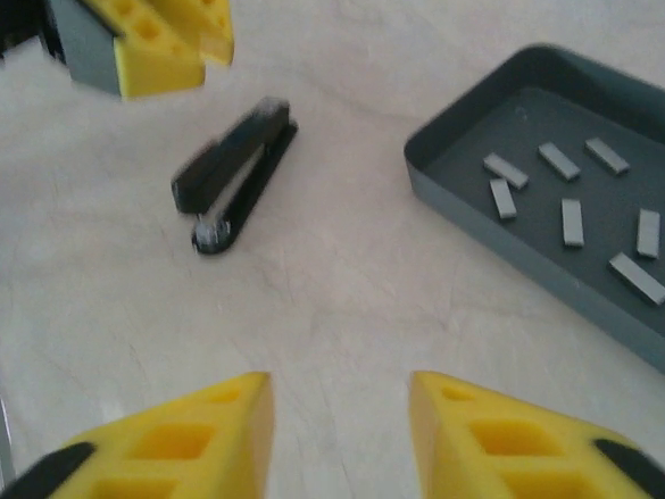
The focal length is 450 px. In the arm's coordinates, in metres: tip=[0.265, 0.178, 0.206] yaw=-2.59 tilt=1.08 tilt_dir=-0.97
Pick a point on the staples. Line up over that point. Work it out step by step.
Staples: at (573, 222)
Where the gripper would land: (371, 488)
Error right in the picture ≈ 0.153 m
Error up in the picture ≈ 0.162 m
Picture right, in the arm's axes = (cos(yaw), sin(yaw)) = (cos(-2.59), sin(-2.59)) = (-0.852, -0.524)
Picture up, in the arm's axes = (-sin(yaw), cos(yaw)) = (0.524, -0.852)
Move = error right · picture right + error up · picture up = 0.153 · (-0.852, -0.524) + 0.162 · (0.524, -0.852) = (-0.045, -0.218) m
New position = tip + move = (0.265, 0.178) + (-0.045, -0.218) = (0.220, -0.040) m
Distance to move = √((-0.045)² + (-0.218)²) = 0.223 m
Lined up before moving (within 0.02 m)? 0.223 ≥ 0.02, so no
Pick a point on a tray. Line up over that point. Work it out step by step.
Tray: at (509, 243)
Where the gripper would land: (371, 488)
Error right in the picture ≈ 0.100 m
Error up in the picture ≈ 0.137 m
Picture right, in the arm's axes = (cos(yaw), sin(yaw)) = (cos(-2.59), sin(-2.59)) = (-0.852, -0.524)
Picture up, in the arm's axes = (-sin(yaw), cos(yaw)) = (0.524, -0.852)
Move = error right · picture right + error up · picture up = 0.100 · (-0.852, -0.524) + 0.137 · (0.524, -0.852) = (-0.013, -0.169) m
New position = tip + move = (0.265, 0.178) + (-0.013, -0.169) = (0.252, 0.009) m
Distance to move = √((-0.013)² + (-0.169)²) = 0.169 m
Lined up before moving (within 0.02 m)? 0.169 ≥ 0.02, so no
